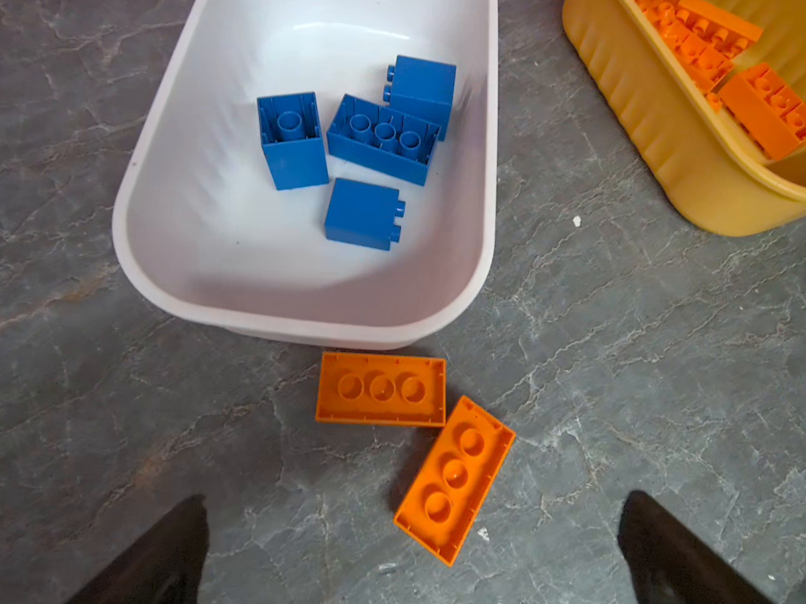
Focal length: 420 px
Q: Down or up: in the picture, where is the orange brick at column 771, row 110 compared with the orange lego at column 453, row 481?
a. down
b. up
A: b.
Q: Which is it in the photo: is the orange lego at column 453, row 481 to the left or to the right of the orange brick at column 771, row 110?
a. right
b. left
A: b.
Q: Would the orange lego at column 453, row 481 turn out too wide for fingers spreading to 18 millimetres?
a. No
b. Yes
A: b.
